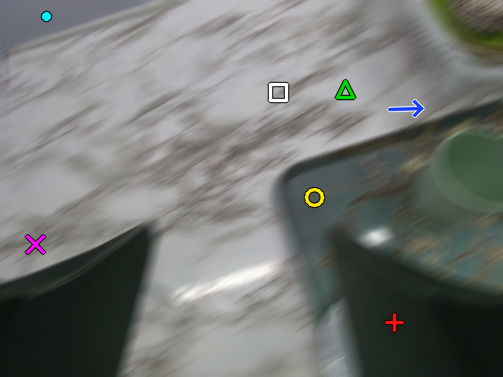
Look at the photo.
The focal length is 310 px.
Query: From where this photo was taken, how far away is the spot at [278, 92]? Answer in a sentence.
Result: It's 18.0 inches away.
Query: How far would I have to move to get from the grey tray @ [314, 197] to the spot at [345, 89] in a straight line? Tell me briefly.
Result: About 6.9 inches apart.
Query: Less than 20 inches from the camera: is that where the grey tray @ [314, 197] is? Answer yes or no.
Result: Yes.
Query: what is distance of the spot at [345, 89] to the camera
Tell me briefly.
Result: Close to 17.6 inches.
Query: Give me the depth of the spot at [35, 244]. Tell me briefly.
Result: 16.3 inches.
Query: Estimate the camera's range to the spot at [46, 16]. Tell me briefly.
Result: Close to 21.3 inches.
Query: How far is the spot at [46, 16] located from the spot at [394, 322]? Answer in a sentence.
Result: I get 27.8 inches.
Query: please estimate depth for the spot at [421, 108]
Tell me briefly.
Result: Approximately 16.6 inches.
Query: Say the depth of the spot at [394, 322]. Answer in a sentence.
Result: I'd say 3.2 inches.
